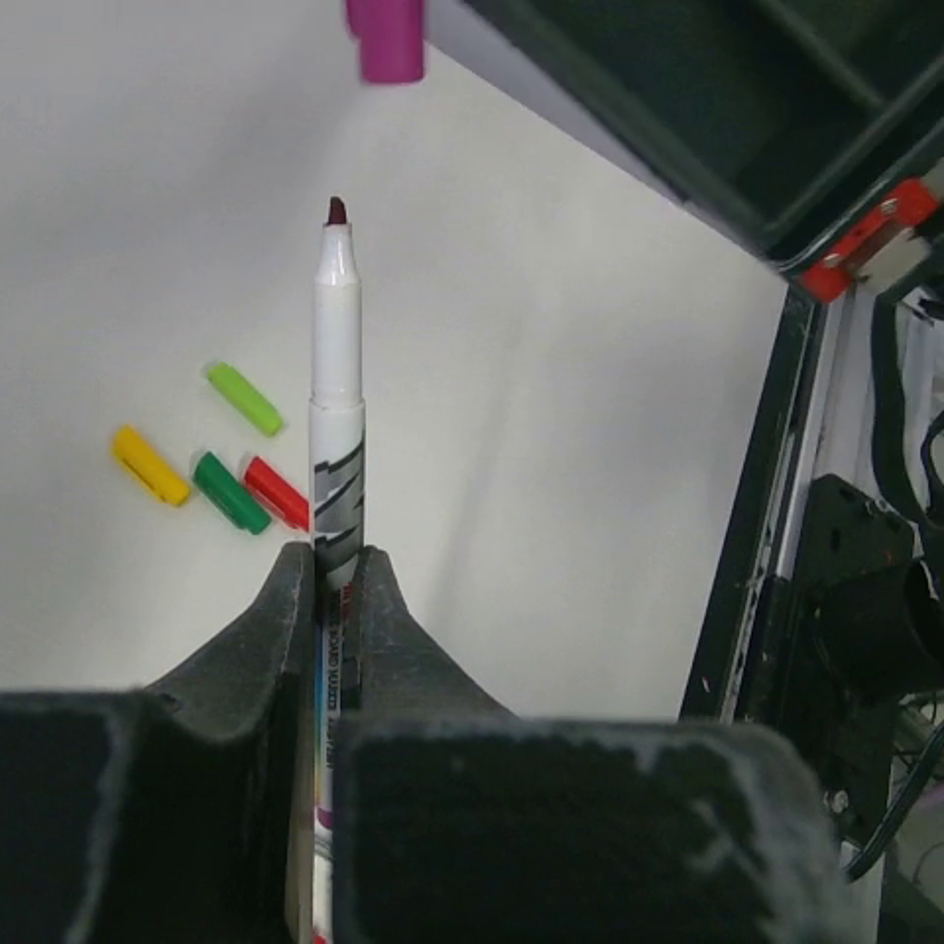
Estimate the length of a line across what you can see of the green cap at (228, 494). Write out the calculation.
Actual span ≈ 4.1 cm
Edge pixels: (196, 462), (263, 528)
Span in the image = √((263 - 196)² + (528 - 462)²) = 94 px
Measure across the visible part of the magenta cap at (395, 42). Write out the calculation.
Actual span ≈ 1.0 cm
Edge pixels: (358, 42), (423, 42)
Span in the image = 423 - 358 = 65 px
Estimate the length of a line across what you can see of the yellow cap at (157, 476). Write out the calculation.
Actual span ≈ 4.1 cm
Edge pixels: (116, 434), (182, 501)
Span in the image = √((182 - 116)² + (501 - 434)²) = 94 px
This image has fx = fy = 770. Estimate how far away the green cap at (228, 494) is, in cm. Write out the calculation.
Depth = focal length × actual span / span in the image = 770 × 4.1 / 94 = 33.6 cm
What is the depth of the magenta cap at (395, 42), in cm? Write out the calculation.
Depth = focal length × actual span / span in the image = 770 × 1.0 / 65 = 11.8 cm
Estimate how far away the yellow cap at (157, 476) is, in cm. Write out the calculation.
Depth = focal length × actual span / span in the image = 770 × 4.1 / 94 = 33.6 cm
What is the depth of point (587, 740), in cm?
3.4
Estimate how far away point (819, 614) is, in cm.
40.1
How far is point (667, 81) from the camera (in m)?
0.113
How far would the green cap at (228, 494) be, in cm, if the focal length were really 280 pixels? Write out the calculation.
Depth = focal length × actual span / span in the image = 280 × 4.1 / 94 = 12.2 cm
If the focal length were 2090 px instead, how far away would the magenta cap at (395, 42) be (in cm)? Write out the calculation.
Depth = focal length × actual span / span in the image = 2090 × 1.0 / 65 = 32.2 cm
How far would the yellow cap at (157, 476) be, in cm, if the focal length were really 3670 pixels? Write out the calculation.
Depth = focal length × actual span / span in the image = 3670 × 4.1 / 94 = 160.1 cm
